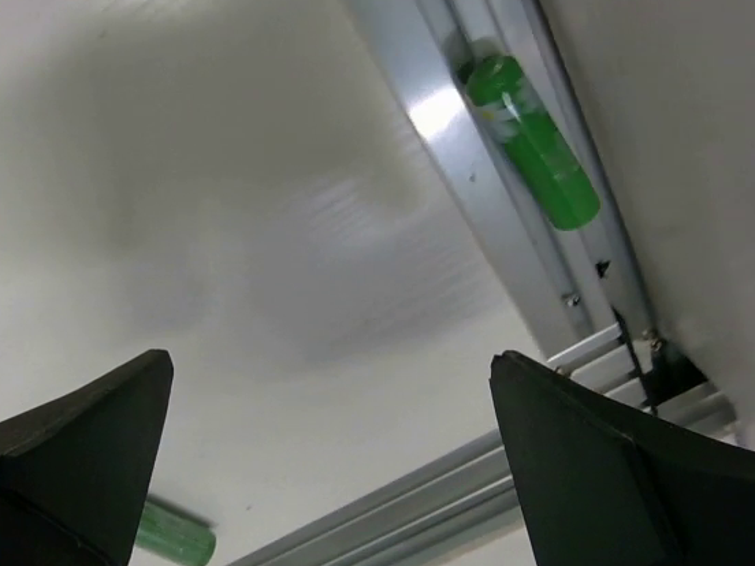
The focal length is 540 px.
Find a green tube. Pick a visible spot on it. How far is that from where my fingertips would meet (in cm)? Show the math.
Where the fingertips would meet: at (329, 359), depth ≈ 14.9 cm
Green tube: at (504, 97), depth ≈ 18.1 cm
Forward = object depth - fingertip depth = 18.1 - 14.9 = 3.2 cm
Right of the fingertips ≈ 5.8 cm
Down from the fingertips ≈ -8.4 cm
Straight-line distance = √(forward² + right² + down²) = √(3.2² + 5.8² + (-8.4)²) = 10.7 cm
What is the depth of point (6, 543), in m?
0.07
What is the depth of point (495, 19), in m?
0.17
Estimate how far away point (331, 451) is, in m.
0.25
